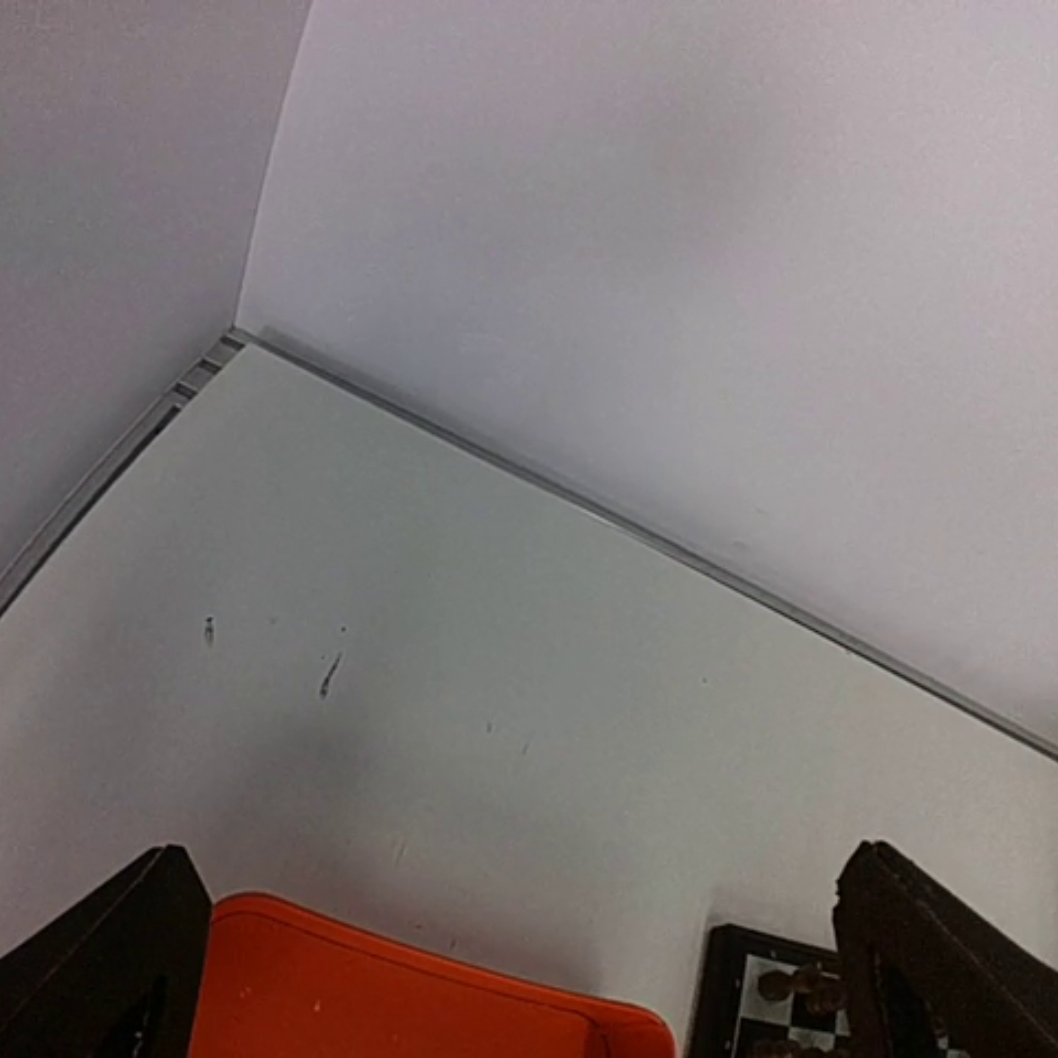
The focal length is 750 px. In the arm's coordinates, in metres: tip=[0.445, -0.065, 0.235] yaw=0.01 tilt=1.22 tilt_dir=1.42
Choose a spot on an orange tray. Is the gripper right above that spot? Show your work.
Orange tray: pixel (298, 981)
Where the gripper would land: (282, 1003)
Offset right in the picture ≈ 0.006 m
Offset up in the picture ≈ 0.010 m
Picture right, in the arm's axes = (cos(yaw), sin(yaw)) = (cos(0.01), sin(0.01)) = (1.000, 0.010)
Picture up, in the arm's axes = (-sin(yaw), cos(yaw)) = (-0.010, 1.000)
Move = offset right * picture right + offset up * picture up = 0.006 * (1.000, 0.010) + 0.010 * (-0.010, 1.000) = (0.006, 0.010) m
New position = tip + move = (0.445, -0.065) + (0.006, 0.010) = (0.451, -0.055) m
Length of the move = sqrt(0.006^2 + 0.010^2) = 0.012 m
Lined up (within 0.02 m)? 0.012 < 0.02, so yes
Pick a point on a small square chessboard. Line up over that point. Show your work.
Small square chessboard: pixel (739, 1023)
Where the gripper would land: (282, 1003)
Offset right in the picture ≈ 0.208 m
Offset up in the picture ≈ -0.003 m
Picture right, in the arm's axes = (cos(yaw), sin(yaw)) = (cos(0.01), sin(0.01)) = (1.000, 0.010)
Picture up, in the arm's axes = (-sin(yaw), cos(yaw)) = (-0.010, 1.000)
Move = offset right * picture right + offset up * picture up = 0.208 * (1.000, 0.010) + (-0.003) * (-0.010, 1.000) = (0.208, -0.001) m
New position = tip + move = (0.445, -0.065) + (0.208, -0.001) = (0.653, -0.066) m
Length of the move = sqrt(0.208^2 + (-0.001)^2) = 0.208 m
Lined up before moving (within 0.02 m)? 0.208 >= 0.02, so no
